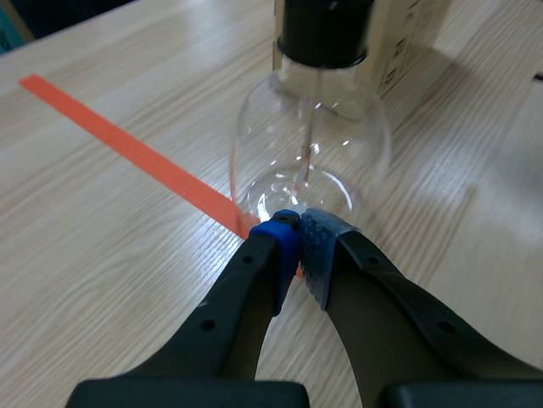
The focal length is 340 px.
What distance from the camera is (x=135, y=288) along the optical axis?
0.20m

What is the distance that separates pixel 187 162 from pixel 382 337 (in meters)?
0.21

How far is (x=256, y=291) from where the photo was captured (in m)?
0.09

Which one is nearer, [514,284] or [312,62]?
[312,62]

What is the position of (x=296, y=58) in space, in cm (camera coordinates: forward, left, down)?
(13.9, -0.9, -6.4)

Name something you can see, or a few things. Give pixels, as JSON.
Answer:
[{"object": "electroscope", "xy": [310, 144]}]

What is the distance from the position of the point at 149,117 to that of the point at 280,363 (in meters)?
0.23

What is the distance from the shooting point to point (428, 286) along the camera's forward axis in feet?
0.67

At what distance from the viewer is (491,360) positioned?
0.06m

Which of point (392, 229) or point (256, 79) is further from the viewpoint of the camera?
point (256, 79)

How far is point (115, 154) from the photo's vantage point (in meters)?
0.27

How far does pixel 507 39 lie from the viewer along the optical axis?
15.35 inches

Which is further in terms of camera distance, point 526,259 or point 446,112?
point 446,112

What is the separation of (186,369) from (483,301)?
19.8 cm

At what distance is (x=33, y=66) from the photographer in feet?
1.12

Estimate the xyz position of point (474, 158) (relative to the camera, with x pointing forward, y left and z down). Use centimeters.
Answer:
(27.0, -16.3, -4.3)

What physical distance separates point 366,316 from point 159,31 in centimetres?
41.3

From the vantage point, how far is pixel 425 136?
11.22 inches
